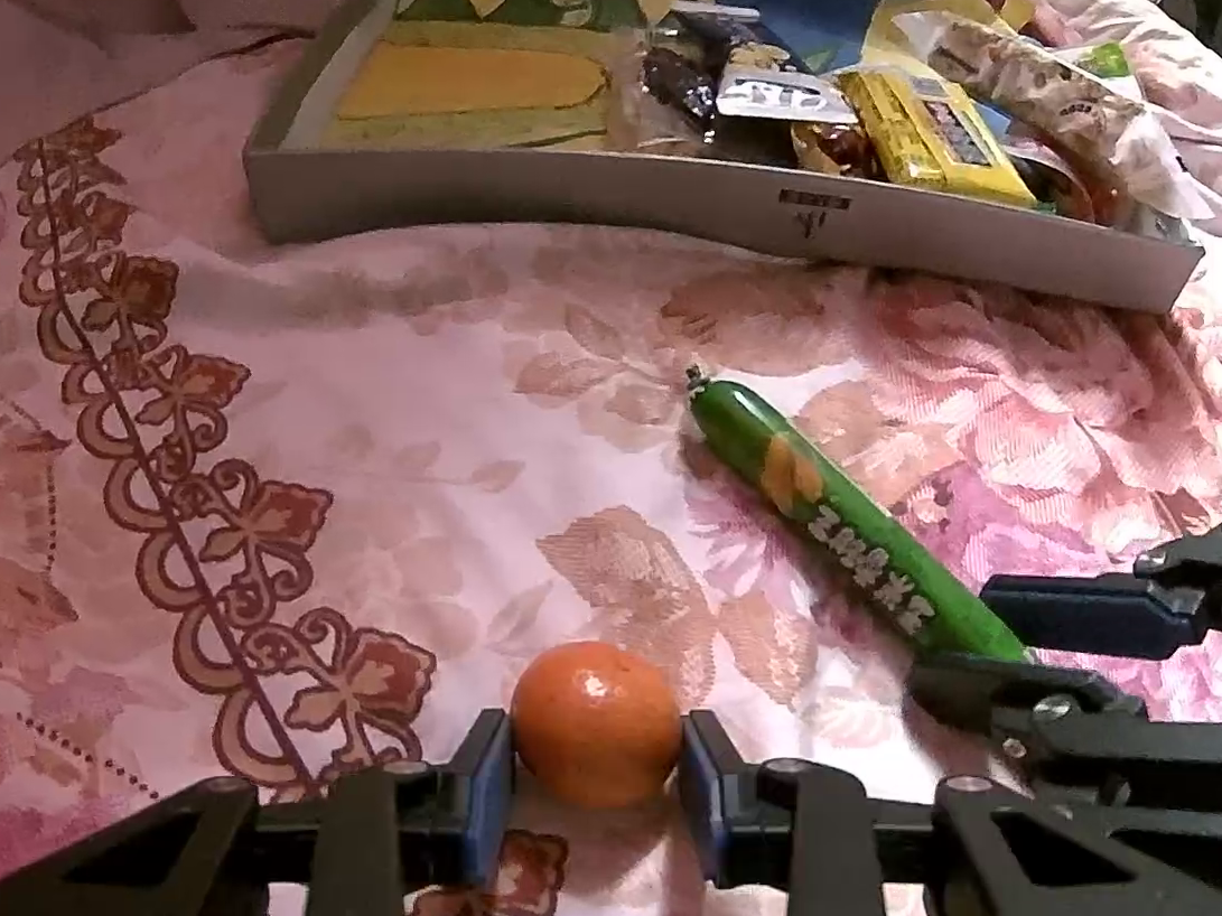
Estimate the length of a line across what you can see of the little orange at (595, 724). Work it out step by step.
Actual span ~ 3.1 cm
Edges: (595, 641), (595, 811)
Span in the image = 811 - 641 = 170 px
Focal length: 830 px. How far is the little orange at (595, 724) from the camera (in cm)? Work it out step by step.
Depth = focal length * actual span / span in the image = 830 * 3.1 / 170 = 15.1 cm
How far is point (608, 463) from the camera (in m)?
0.210
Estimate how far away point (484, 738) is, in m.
0.133
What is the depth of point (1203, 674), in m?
0.190
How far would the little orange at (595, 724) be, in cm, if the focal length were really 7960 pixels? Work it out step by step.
Depth = focal length * actual span / span in the image = 7960 * 3.1 / 170 = 145.2 cm
